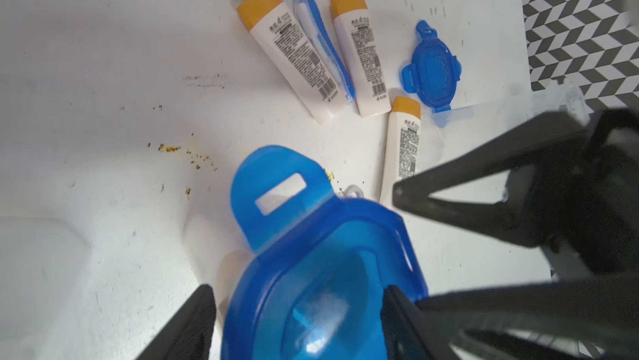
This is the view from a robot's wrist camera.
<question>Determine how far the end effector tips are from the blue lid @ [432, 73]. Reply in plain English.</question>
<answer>The gap between the jaw tips and the blue lid @ [432, 73] is about 34.2 centimetres.</answer>
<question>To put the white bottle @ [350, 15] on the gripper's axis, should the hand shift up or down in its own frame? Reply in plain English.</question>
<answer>In the end effector's frame, the vertical direction toward the white bottle @ [350, 15] is up.</answer>
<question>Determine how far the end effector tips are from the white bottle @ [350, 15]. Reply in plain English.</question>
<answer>The gap between the jaw tips and the white bottle @ [350, 15] is about 25.0 centimetres.</answer>
